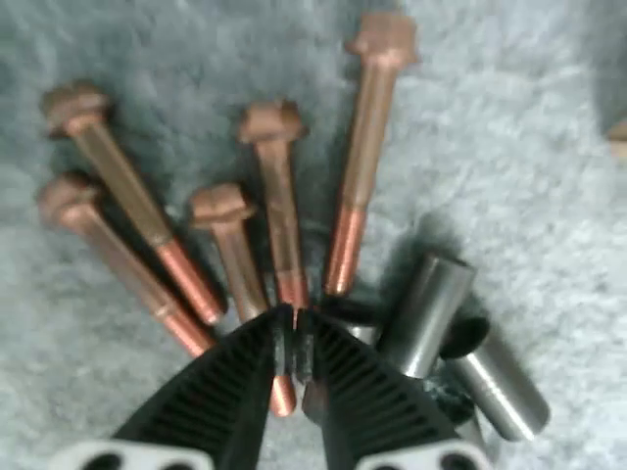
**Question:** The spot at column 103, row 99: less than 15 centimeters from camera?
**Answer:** yes

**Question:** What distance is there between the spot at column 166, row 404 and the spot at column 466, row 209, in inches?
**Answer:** 3.6 inches

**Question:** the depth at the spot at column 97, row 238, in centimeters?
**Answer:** 12.8 centimeters

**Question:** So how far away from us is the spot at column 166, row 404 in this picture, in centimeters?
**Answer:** 8.5 centimeters

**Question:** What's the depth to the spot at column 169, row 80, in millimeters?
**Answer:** 120 millimeters

